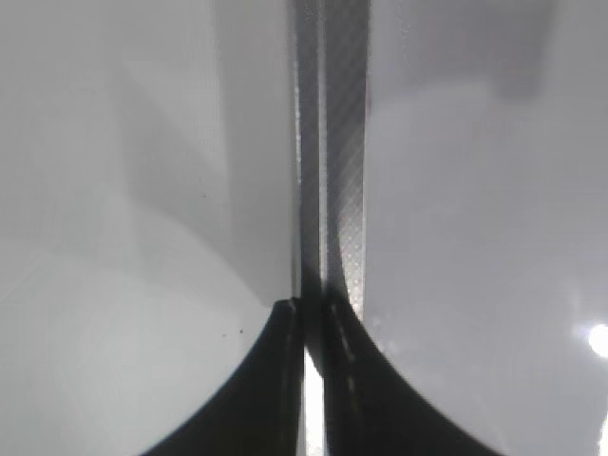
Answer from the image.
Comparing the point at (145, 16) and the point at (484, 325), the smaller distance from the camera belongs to the point at (145, 16).
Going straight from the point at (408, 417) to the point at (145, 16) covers 9.2 cm.
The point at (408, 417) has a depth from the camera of 7.0 cm.
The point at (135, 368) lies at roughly 12.9 cm from the camera.
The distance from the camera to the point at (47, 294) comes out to 11.9 cm.
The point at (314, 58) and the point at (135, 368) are 9.4 cm apart.
